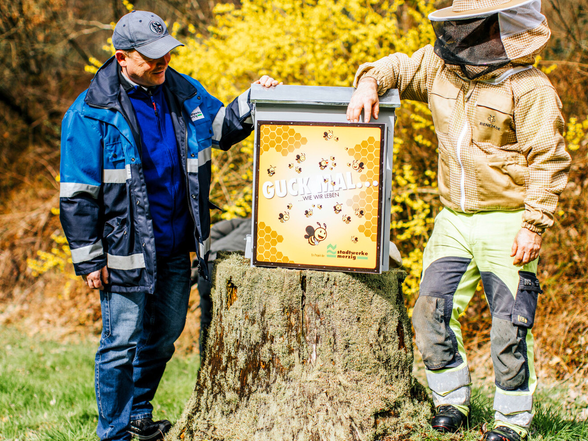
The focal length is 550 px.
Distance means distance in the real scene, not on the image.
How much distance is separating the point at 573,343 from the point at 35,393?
390 cm

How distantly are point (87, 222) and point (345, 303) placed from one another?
1.23 m

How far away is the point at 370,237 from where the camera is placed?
97.7 inches

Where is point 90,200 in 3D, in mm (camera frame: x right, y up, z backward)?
(-922, 92, -2525)

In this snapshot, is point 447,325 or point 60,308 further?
point 60,308

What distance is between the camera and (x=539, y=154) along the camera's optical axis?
2.36m

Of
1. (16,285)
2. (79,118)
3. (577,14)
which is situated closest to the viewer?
(79,118)

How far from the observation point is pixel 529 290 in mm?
2447

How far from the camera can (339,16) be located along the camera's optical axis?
176 inches

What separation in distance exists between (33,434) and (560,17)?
211 inches

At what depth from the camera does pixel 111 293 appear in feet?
8.63

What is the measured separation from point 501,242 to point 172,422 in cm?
208

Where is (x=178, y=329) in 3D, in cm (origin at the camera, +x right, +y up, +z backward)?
(-60, -57, -293)

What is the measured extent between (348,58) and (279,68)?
30.0 inches

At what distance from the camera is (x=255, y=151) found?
8.33 feet

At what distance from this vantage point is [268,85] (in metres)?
2.58

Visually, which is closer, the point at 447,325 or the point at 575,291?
the point at 447,325

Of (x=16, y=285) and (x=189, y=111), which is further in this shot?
(x=16, y=285)

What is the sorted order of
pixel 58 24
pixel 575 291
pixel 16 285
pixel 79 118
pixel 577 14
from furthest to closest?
pixel 58 24 > pixel 16 285 > pixel 577 14 > pixel 575 291 > pixel 79 118

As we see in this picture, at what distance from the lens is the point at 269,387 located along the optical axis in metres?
2.60

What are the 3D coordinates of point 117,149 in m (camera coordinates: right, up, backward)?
(-0.81, 0.33, -2.54)

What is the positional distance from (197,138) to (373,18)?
225cm

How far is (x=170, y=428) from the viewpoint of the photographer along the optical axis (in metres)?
2.91
